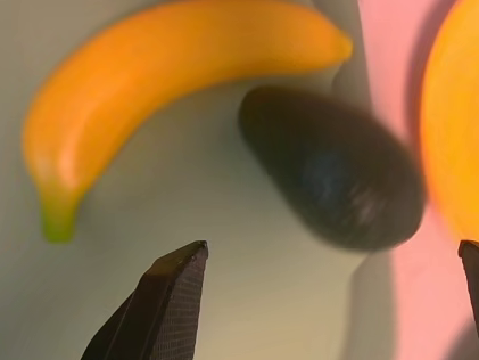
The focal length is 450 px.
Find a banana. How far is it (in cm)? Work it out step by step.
Position in the image: (178, 48)
Edges: (29, 172), (290, 2)
Span in pixels = √((290 − 29)² + (172 − 2)²) = 311 px
Actual span ≈ 13.9 cm
Distance = focal length × actual span ÷ span in pixels = 450 × 13.9 ÷ 311 = 20.1 cm
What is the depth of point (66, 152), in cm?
17.9
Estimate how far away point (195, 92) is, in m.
0.208
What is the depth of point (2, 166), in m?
0.184
